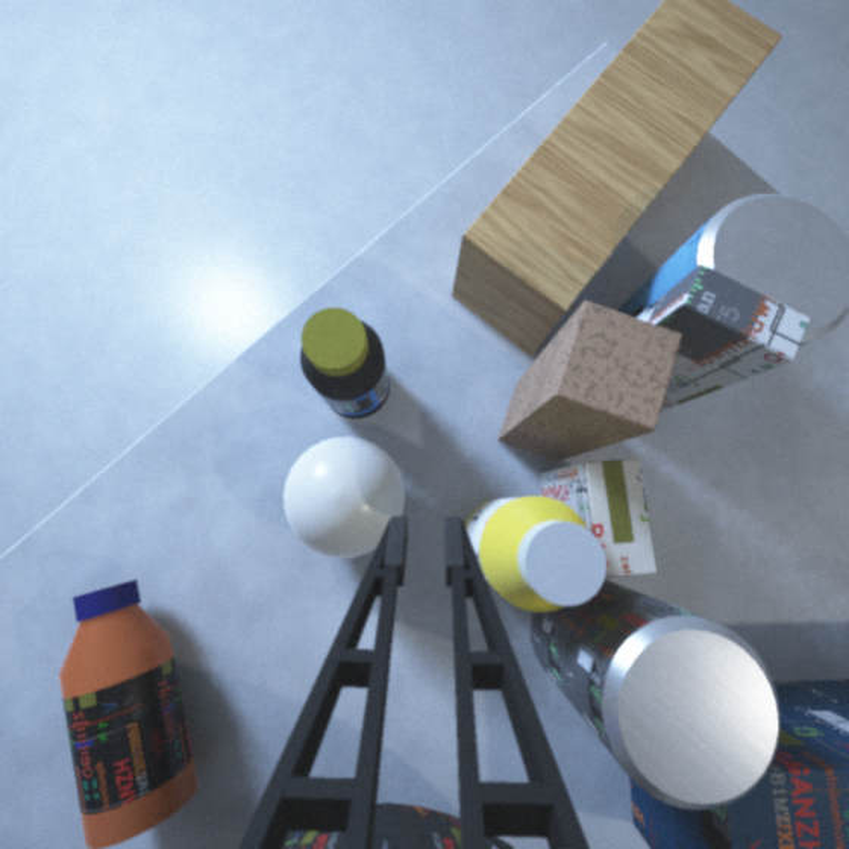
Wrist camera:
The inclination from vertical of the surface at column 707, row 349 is 0 deg.
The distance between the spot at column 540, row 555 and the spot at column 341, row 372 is 122 mm.
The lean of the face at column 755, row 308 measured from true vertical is 90 deg.
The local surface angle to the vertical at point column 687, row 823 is 0 deg.
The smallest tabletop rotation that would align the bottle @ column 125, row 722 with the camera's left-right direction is 74 deg.
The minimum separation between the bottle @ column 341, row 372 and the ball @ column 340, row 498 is 17 mm.
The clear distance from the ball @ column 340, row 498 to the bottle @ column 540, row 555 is 39 mm.
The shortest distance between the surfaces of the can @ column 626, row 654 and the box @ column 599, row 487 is 10 mm.
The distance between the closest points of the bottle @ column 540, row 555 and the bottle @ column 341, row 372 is 88 mm.
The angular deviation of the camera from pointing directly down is 10 deg.
